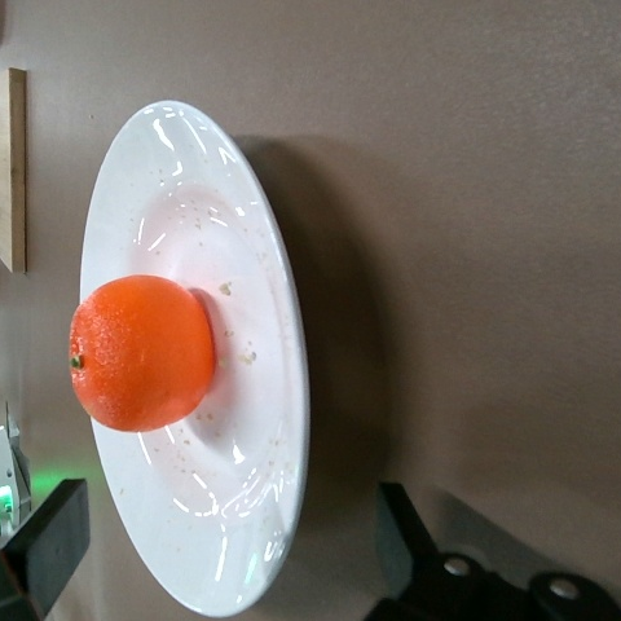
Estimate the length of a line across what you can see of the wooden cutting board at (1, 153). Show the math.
Real size: about 23.3 cm
Edge pixels: (1, 74), (1, 258)
Size in pixels = 258 - 74 = 184 px
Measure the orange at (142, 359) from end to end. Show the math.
Real size: about 7.0 cm
Edge pixels: (142, 276), (142, 430)
Size in pixels = 430 - 276 = 154 px
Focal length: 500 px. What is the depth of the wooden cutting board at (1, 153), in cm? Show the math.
Distance = focal length * real size / size in pixels = 500 * 23.3 / 184 = 63.3 cm
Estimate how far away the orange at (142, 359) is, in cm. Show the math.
Distance = focal length * real size / size in pixels = 500 * 7.0 / 154 = 22.7 cm
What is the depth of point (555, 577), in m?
0.10
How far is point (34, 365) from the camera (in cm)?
63.1
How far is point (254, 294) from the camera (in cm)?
21.4
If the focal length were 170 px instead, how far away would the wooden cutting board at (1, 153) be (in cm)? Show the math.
Distance = focal length * real size / size in pixels = 170 * 23.3 / 184 = 21.5 cm
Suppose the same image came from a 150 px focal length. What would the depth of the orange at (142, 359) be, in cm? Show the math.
Distance = focal length * real size / size in pixels = 150 * 7.0 / 154 = 6.8 cm
